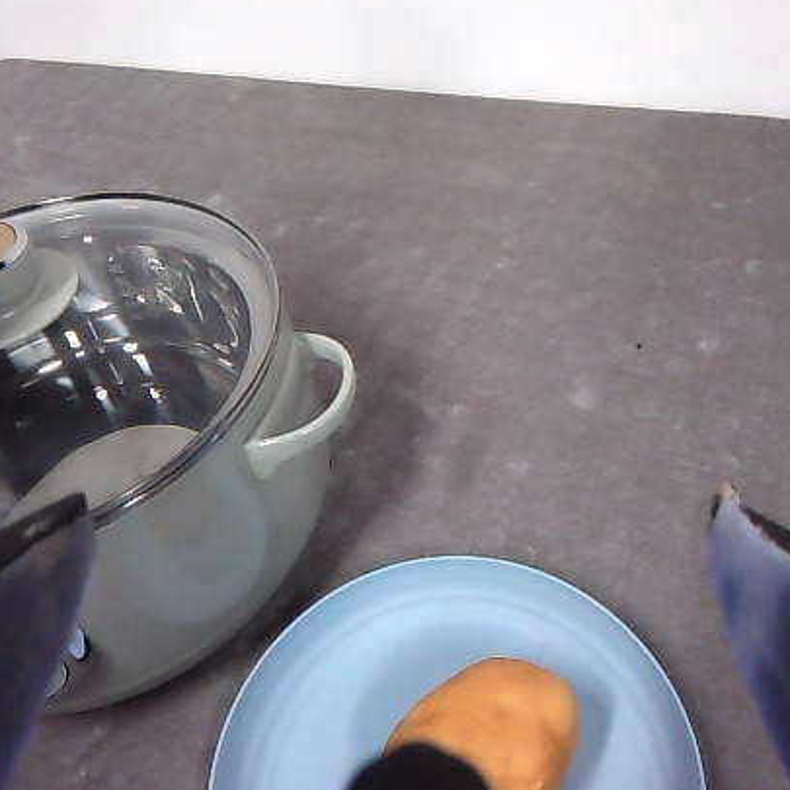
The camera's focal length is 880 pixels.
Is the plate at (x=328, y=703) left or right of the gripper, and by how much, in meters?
0.034 m to the left.
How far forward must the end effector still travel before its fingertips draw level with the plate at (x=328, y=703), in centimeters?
That'd be 20.3 cm.
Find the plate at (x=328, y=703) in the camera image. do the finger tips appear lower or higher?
In the camera image, the finger tips appear higher than the plate at (x=328, y=703).
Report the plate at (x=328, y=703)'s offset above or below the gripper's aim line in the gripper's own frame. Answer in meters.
The gripper should go 0.226 m down.
